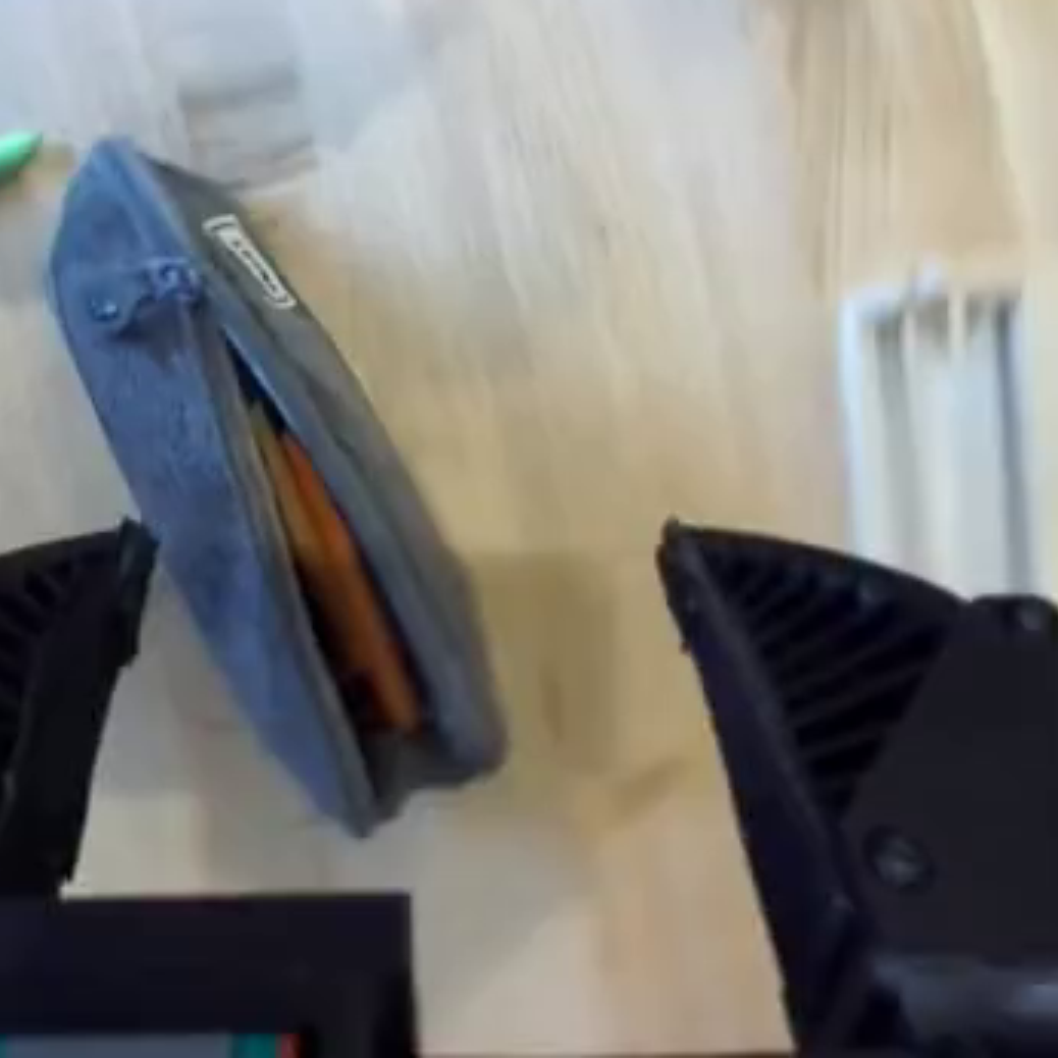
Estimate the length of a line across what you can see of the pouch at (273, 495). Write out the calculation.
True span ≈ 23.7 cm
Edge pixels: (83, 154), (435, 787)
Apparent span = sqrt((435 - 83)^2 + (787 - 154)^2) = 724 px
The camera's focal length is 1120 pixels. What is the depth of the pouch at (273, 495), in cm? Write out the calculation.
Depth = focal length * true span / apparent span = 1120 * 23.7 / 724 = 36.7 cm
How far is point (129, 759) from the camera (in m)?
0.399
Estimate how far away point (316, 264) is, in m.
0.419
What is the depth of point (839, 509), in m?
0.440
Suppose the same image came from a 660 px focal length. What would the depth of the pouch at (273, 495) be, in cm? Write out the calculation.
Depth = focal length * true span / apparent span = 660 * 23.7 / 724 = 21.6 cm
